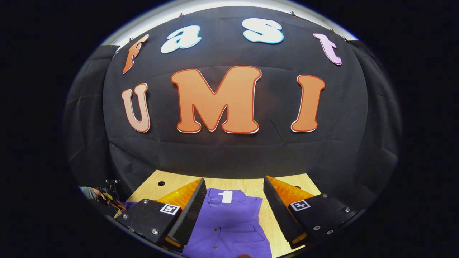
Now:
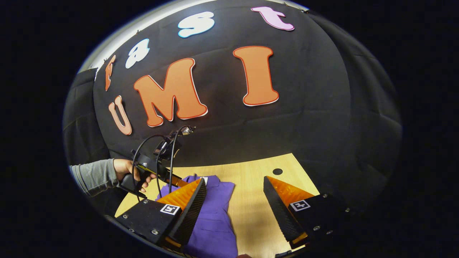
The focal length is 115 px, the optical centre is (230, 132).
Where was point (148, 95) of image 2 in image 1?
[191, 94]
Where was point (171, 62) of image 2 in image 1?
[232, 64]
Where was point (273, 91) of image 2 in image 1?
[315, 121]
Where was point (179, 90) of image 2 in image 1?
[234, 100]
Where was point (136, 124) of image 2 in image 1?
[157, 122]
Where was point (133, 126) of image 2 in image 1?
[152, 124]
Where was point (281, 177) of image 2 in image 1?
hidden
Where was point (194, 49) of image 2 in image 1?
[261, 59]
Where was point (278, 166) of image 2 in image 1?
[296, 183]
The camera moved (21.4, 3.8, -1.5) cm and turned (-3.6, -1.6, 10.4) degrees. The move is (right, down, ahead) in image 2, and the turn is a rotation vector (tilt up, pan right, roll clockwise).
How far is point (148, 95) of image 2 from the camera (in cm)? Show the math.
In image 1: (191, 94)
Lens distortion: too large to triangulate
Depth ≈ 41.7 cm
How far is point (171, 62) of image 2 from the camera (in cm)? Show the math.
In image 1: (232, 64)
Lens distortion: too large to triangulate
Depth ≈ 35.2 cm
